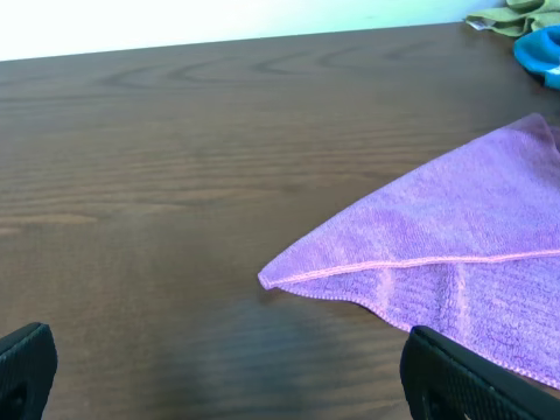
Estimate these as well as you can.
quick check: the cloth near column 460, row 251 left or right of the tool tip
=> Right, no doubt.
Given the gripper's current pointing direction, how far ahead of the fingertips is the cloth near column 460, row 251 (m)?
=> Around 0.174 m forward.
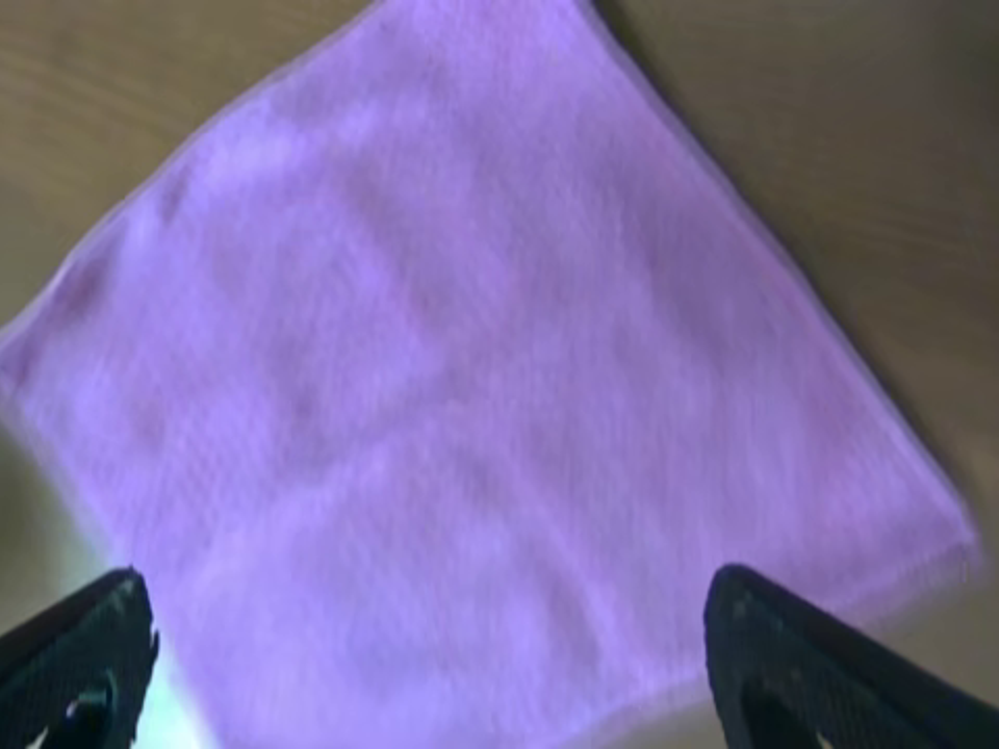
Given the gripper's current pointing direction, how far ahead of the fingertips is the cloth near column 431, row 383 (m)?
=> Around 0.183 m forward.
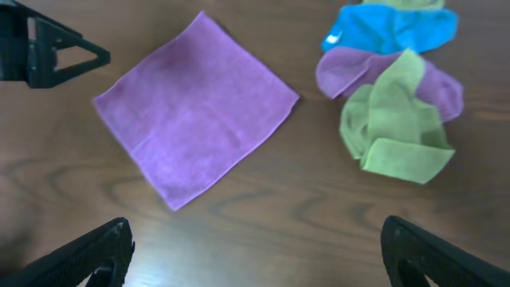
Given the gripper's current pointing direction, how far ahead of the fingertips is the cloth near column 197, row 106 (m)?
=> Around 0.408 m forward.
